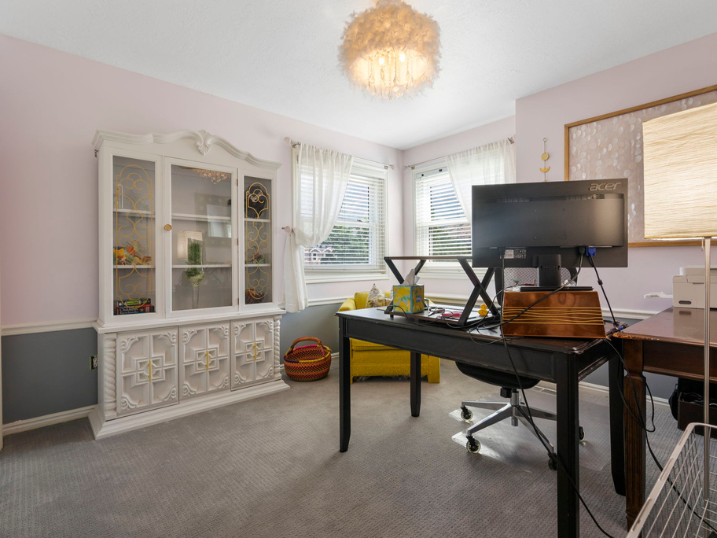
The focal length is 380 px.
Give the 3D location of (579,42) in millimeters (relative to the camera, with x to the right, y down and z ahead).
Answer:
(1479, -1517, 2459)

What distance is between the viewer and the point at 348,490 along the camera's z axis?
179 cm

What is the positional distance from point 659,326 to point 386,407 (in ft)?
5.89

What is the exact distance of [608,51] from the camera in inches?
101

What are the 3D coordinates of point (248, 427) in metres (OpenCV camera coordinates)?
(-0.72, 1.05, 2.53)

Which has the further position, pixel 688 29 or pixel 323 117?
pixel 323 117

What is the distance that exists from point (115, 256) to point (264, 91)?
5.74ft

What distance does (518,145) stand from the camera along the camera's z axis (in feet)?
11.0

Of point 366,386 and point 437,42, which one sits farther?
point 366,386

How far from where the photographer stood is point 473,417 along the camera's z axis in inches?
101

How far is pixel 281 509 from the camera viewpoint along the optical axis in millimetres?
1685

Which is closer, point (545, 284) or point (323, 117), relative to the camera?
point (545, 284)

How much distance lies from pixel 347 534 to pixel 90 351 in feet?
7.61

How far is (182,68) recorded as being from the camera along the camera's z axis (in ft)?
9.45

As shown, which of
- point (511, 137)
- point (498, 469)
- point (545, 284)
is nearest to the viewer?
point (545, 284)

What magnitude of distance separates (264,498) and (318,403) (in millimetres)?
1139

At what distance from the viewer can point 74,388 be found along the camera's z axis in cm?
274

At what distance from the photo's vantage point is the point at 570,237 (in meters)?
1.41

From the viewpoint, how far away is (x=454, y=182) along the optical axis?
407 centimetres

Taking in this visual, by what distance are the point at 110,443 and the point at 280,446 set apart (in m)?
1.04

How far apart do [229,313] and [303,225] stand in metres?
1.18

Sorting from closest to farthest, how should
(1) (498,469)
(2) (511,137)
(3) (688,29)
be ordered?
1. (1) (498,469)
2. (3) (688,29)
3. (2) (511,137)

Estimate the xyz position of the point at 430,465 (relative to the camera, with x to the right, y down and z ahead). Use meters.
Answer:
(0.39, 1.04, 1.99)
